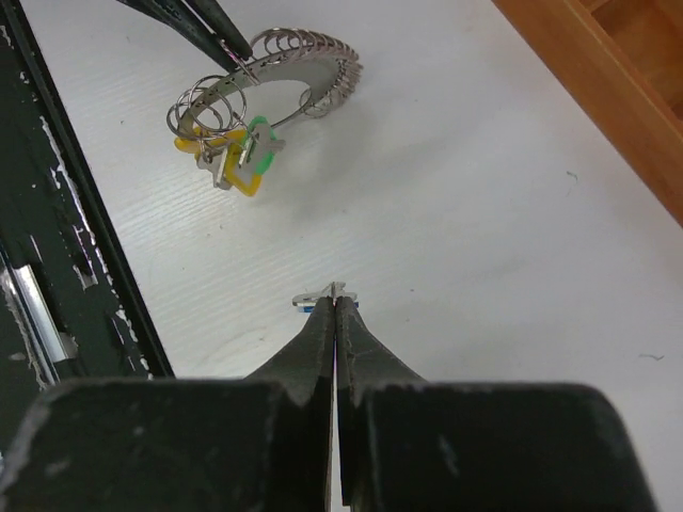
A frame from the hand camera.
Prompt: Estimate the distance between the camera and the spot at pixel (652,363). Report lengths in inches. No need to be exact. Answer in JSON.
Response: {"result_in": 11}

Prompt: Please compute the straight-line distance between the spot at pixel (481,272) and the spot at pixel (521,26). Report lengths in inches. No need to be exact. Answer in JSON.
Response: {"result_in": 7}

Prompt: Distance between the spot at pixel (502,227) and the spot at pixel (507,115) please
Report lengths in inches. No need to be exact. Answer in JSON.
Response: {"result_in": 3}

Prompt: What's the distance to the spot at pixel (481,272) from the camera position in inches? No need to be exact. Answer in JSON.
Response: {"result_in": 11}

Prompt: How far are the spot at pixel (477,222) and the spot at pixel (652,363) from each other in inches? No need to be exact. Answer in JSON.
Response: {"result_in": 6}

Prompt: Please tell me the depth of the spot at pixel (144,283) as seen from the camera. Report lengths in inches. No need to be exact. Answer in JSON.
Response: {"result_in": 11}

